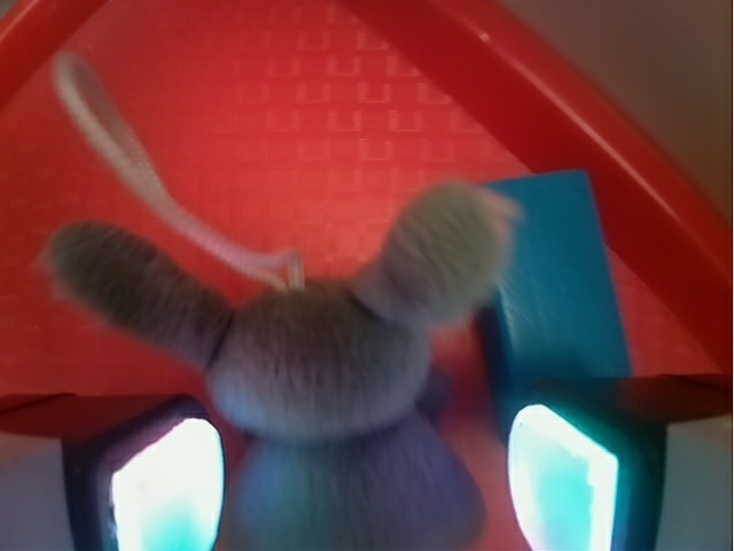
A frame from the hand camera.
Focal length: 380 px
Question: Range to the spot at (73, 75)?
Answer: 0.113 m

Question: Find the depth of the spot at (106, 181).
Answer: 0.111 m

Question: How far away from the viewer does the spot at (367, 184) sit?
Answer: 0.112 m

Question: The spot at (99, 29) is less than 0.06 m from camera, true? Reply YES or NO.
Answer: NO

Question: At what distance from the camera does the spot at (142, 63) appear?
Answer: 0.113 m

Question: How far off is the spot at (135, 350) from whoever took this picture?
Answer: 0.108 m

Question: Say the depth of the spot at (77, 103).
Answer: 0.112 m

